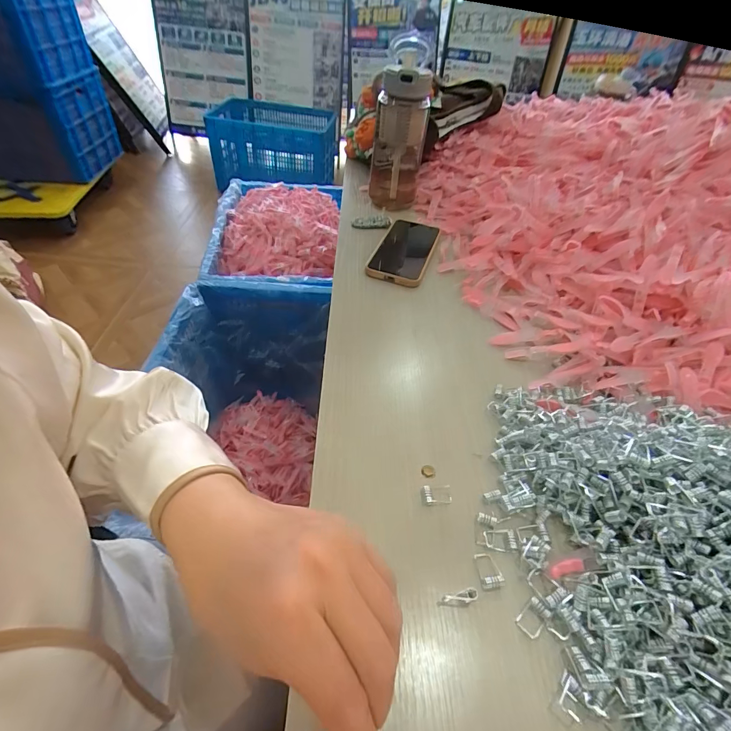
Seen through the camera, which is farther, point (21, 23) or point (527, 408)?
point (21, 23)

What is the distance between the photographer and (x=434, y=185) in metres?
0.655

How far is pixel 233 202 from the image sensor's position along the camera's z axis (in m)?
1.289

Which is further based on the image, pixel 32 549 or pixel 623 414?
pixel 623 414

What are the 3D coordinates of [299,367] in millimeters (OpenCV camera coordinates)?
(-184, 5, 1067)

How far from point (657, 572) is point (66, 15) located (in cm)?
259.8

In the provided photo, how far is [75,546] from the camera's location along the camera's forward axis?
0.208 m

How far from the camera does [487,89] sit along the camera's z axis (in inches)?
26.61

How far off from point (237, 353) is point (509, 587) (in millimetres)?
953

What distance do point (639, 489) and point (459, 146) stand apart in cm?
63.2

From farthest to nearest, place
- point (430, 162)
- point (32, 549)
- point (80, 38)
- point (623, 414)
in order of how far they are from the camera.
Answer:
1. point (80, 38)
2. point (430, 162)
3. point (623, 414)
4. point (32, 549)

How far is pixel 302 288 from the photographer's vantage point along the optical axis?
1021 mm

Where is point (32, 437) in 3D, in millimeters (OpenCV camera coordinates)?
(-168, 36, 194)

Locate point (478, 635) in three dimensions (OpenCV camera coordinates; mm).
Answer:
(72, 172, 244)

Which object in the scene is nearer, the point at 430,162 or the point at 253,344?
the point at 430,162

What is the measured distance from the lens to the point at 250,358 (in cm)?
108.9

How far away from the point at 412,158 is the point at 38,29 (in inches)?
74.30

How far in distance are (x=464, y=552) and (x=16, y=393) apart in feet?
0.936

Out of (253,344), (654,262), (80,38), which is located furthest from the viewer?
(80,38)

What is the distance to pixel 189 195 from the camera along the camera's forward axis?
7.590 feet

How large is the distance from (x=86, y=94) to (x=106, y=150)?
0.253 metres

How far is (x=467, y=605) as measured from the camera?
0.252m

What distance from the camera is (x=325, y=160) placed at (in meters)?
2.049
